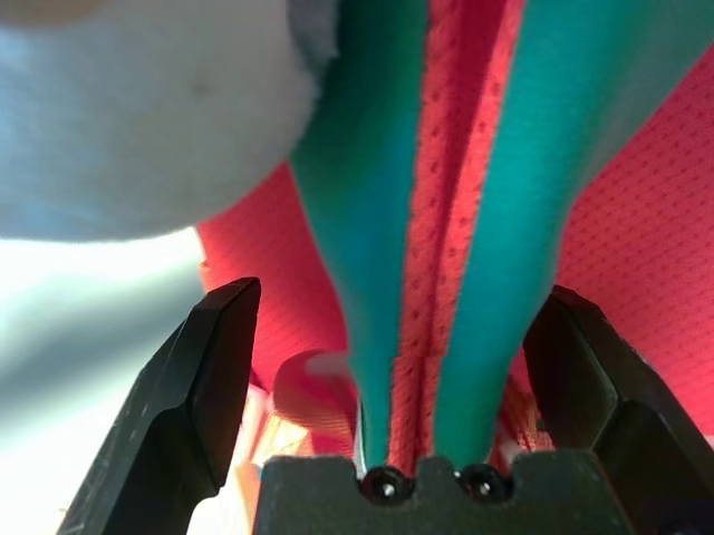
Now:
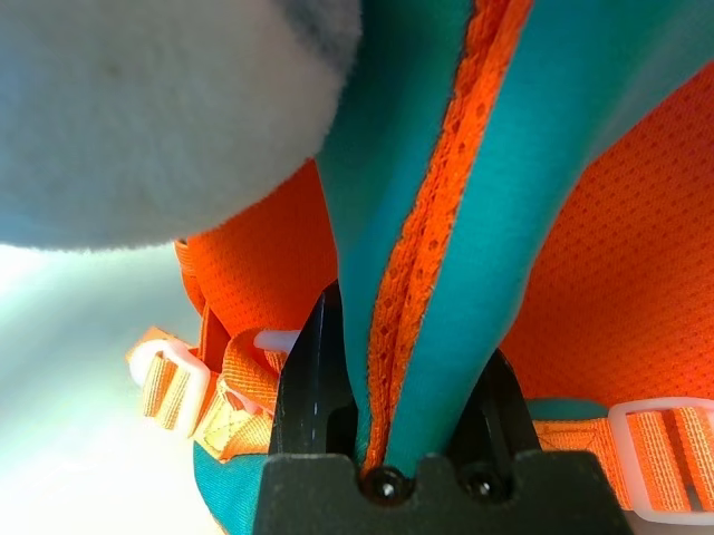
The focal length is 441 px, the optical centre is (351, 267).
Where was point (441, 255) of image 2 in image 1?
moved
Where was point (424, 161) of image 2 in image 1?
moved
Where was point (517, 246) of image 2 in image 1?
moved
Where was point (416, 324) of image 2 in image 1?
moved
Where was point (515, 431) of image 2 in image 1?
on the gripper
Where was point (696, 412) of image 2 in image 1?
out of view
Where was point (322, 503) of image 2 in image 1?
on the gripper
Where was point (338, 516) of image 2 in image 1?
on the gripper
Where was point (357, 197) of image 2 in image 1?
moved
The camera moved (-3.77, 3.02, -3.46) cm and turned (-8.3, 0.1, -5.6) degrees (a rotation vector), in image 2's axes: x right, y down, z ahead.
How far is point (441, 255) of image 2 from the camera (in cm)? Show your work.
Same point in image 1: it moved, so can't triangulate
Depth ≈ 6.0 cm
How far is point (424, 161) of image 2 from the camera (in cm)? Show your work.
Same point in image 1: it moved, so can't triangulate
Depth ≈ 5.7 cm
